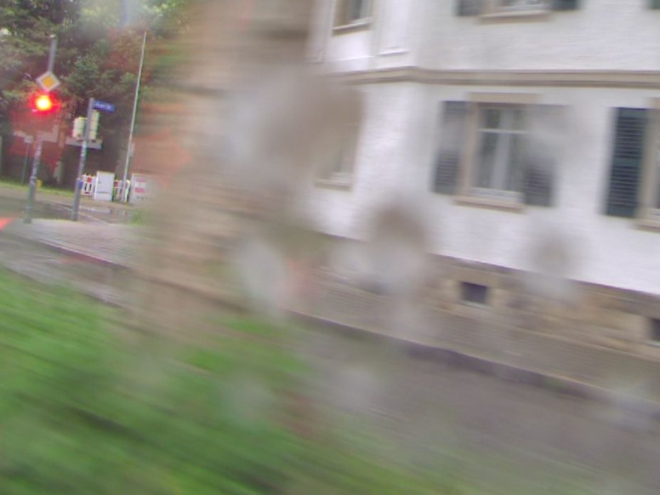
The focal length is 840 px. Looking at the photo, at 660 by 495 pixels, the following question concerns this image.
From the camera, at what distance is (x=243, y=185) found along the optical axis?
10.9 ft

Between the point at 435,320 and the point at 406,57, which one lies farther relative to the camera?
the point at 406,57

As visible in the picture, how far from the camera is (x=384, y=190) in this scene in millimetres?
14894

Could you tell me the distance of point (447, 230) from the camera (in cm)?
1395

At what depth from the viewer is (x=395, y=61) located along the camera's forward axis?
14977 mm

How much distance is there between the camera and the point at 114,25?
43459mm

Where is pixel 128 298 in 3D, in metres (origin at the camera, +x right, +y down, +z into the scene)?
(-2.63, 0.64, 12.05)

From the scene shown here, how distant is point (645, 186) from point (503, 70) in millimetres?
3234

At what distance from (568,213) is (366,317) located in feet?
11.0

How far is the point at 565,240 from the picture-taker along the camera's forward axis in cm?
1224

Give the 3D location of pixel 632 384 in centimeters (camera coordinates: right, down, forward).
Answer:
(423, 186, 1134)

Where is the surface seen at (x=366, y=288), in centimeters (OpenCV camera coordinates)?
(69, 70, 1496)

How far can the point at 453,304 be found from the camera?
44.8ft

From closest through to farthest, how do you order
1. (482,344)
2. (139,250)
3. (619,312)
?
(482,344) → (619,312) → (139,250)

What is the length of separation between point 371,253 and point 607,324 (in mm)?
4755

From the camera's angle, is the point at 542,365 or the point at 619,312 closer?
the point at 542,365

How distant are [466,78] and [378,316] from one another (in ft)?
14.1

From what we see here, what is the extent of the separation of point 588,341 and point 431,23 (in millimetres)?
6076

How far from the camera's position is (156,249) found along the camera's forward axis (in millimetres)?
18705

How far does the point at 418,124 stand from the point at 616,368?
6.07 m

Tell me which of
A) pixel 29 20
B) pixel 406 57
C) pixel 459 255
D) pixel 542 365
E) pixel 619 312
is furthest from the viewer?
pixel 29 20

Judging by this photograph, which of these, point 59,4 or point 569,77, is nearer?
point 569,77

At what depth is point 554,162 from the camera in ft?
40.6
